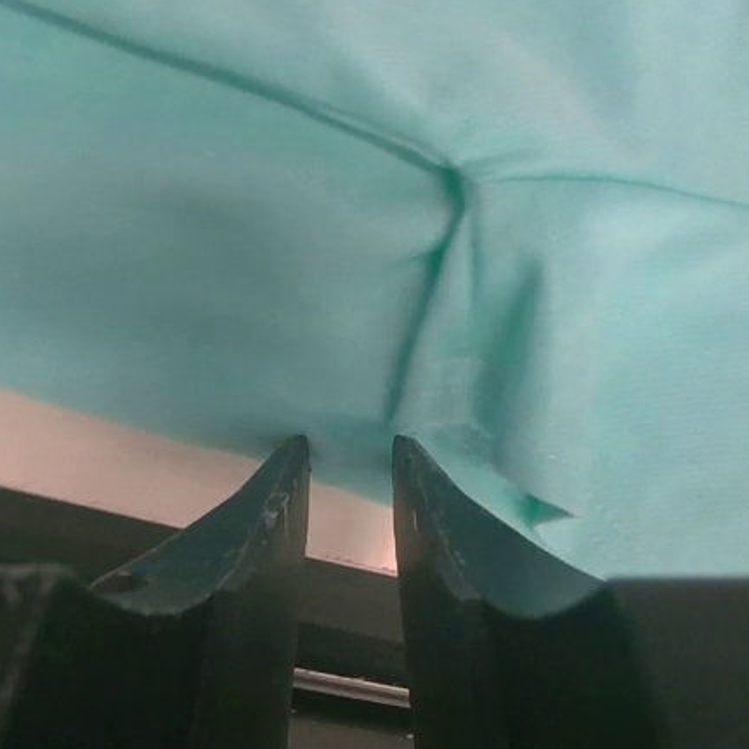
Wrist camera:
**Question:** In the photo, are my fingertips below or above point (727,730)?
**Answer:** Above

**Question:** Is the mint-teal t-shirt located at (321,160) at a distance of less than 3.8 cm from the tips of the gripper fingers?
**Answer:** Nope

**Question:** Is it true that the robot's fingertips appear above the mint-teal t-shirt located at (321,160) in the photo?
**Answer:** Nope

